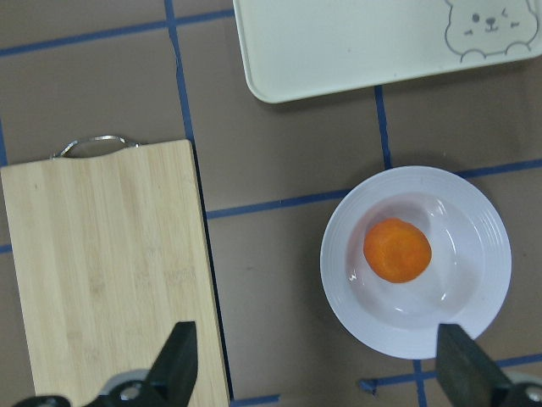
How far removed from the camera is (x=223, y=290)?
0.500 meters

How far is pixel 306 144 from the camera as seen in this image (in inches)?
19.43

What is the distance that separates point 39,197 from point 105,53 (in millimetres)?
198

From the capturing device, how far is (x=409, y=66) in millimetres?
486

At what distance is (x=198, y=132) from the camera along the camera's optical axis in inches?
19.51

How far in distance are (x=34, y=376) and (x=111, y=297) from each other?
0.143 metres

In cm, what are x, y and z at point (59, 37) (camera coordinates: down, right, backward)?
(-21.2, -27.0, -49.6)

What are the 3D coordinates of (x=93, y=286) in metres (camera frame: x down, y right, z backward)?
(0.101, -0.223, -0.488)

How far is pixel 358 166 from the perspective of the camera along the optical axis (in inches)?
19.44

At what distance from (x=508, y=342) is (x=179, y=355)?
0.509 m

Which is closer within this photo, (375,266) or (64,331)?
(375,266)

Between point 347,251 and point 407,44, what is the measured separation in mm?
265

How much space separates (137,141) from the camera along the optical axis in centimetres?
49.8

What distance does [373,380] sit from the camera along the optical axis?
0.496 meters

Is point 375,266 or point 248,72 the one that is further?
point 248,72

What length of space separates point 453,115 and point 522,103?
0.087 metres

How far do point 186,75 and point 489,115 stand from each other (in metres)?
0.381

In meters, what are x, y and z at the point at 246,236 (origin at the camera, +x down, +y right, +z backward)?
(0.040, -0.033, -0.498)

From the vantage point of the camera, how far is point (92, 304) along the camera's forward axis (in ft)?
1.602

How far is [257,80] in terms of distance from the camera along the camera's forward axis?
0.488 metres

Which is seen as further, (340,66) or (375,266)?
(340,66)
